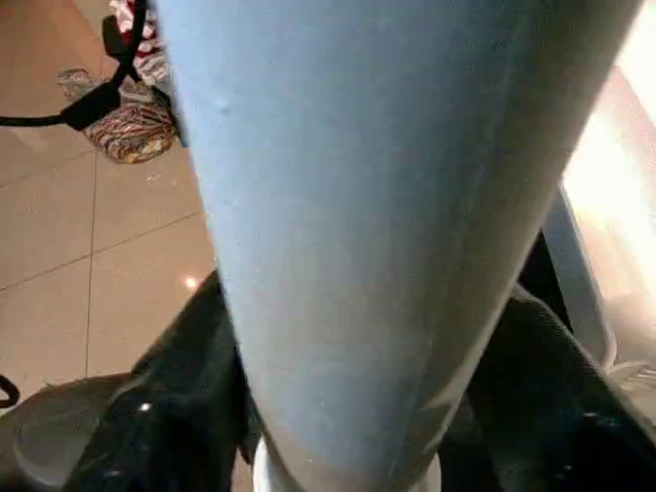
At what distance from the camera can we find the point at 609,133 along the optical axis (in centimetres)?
22.1

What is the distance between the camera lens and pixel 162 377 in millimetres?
63

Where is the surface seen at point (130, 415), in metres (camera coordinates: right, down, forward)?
(-0.028, 0.024, 0.057)

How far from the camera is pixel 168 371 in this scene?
6.4cm

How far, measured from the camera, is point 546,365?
0.068 meters

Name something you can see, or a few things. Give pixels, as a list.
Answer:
- leg (359,204)

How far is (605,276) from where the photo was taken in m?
0.201

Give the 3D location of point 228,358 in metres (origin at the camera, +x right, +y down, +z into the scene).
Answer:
(-0.017, 0.018, 0.068)

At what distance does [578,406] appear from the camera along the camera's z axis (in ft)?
0.199

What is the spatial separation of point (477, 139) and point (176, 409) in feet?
0.177

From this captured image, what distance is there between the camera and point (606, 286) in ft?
0.654

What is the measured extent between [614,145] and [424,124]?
237 mm

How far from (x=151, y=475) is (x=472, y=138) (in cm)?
5.7

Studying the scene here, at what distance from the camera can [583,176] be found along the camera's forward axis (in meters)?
0.232
